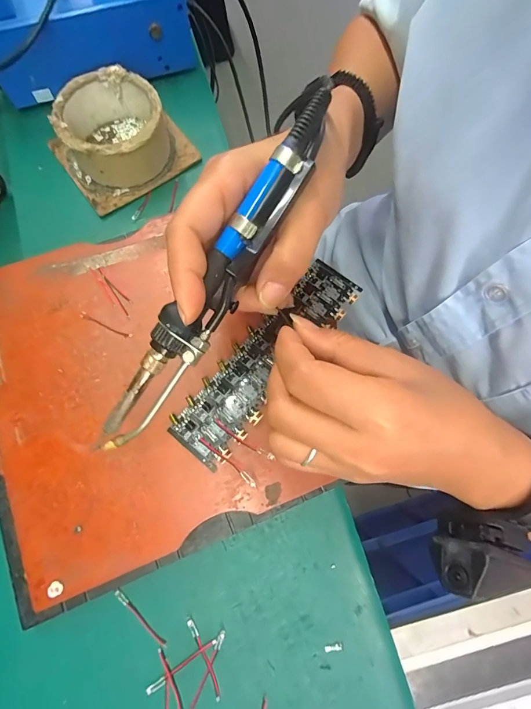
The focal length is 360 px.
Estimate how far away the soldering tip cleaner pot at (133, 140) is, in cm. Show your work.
Edges: (73, 78), (152, 191)
True size: about 12.1 cm
Size in pixels = sqrt((152 - 73)^2 + (191 - 78)^2) = 138 px
Distance = focal length * true size / size in pixels = 360 * 12.1 / 138 = 31.6 cm
